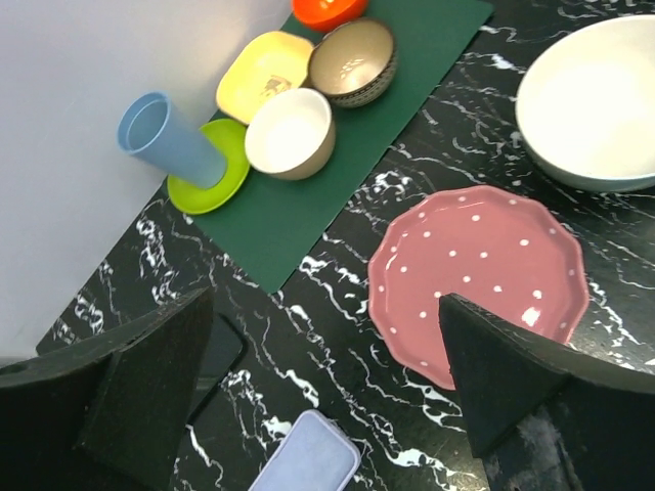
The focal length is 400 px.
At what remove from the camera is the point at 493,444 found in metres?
0.10

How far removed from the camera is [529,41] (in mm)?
449

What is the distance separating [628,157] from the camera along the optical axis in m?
0.36

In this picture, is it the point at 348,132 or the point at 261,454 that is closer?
the point at 261,454

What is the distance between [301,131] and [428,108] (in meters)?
0.16

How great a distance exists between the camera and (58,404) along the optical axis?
0.210 feet

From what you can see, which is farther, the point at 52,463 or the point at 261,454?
the point at 261,454

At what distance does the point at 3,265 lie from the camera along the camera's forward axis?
0.54 meters

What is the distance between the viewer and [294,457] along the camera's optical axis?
16.05 inches

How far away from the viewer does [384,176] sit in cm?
47.3

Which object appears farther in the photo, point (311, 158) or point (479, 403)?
point (311, 158)

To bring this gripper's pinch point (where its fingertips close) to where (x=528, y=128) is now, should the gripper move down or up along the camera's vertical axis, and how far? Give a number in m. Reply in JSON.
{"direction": "up", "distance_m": 0.126}

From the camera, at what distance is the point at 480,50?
0.47 metres

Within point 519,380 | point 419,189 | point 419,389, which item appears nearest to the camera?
point 519,380

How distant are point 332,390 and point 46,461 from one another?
0.38m

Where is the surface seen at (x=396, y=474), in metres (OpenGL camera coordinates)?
(0.063, -0.210, -0.369)

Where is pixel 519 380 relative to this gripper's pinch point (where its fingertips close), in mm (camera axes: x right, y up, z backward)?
(45, -10, 60)

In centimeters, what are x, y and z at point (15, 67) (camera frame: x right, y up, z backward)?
(-34.3, 20.0, -43.4)

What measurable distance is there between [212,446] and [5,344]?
39.4cm

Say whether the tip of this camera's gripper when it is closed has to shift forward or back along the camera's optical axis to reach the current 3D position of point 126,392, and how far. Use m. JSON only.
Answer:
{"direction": "back", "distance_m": 0.063}

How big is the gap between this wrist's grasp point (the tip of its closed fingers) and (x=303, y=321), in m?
0.32

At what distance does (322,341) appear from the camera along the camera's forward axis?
1.445 feet

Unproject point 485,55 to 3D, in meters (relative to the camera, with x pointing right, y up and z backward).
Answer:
(0.185, 0.228, -0.466)

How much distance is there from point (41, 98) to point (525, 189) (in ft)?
1.81

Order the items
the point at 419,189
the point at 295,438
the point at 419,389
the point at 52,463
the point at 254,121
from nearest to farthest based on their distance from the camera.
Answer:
the point at 52,463 → the point at 419,389 → the point at 295,438 → the point at 419,189 → the point at 254,121

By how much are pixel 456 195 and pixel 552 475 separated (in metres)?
0.35

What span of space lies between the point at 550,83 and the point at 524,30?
0.445 feet
